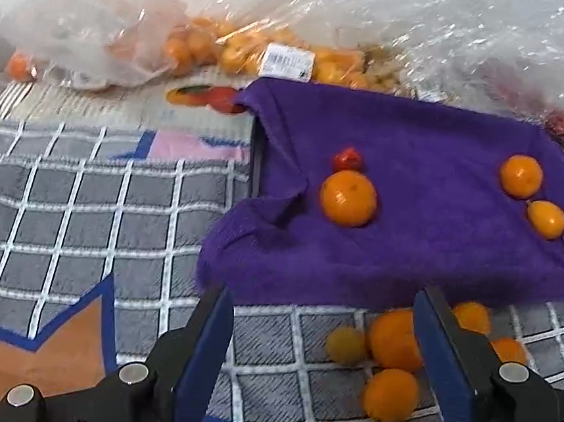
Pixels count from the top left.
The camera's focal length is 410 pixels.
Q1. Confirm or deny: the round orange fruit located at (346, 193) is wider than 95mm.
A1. no

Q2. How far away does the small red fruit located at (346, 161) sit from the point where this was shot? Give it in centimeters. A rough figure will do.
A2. approx. 33cm

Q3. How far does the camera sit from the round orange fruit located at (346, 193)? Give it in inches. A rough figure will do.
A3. approx. 11in

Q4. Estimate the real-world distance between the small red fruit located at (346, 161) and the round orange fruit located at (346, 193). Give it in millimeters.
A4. approx. 50mm

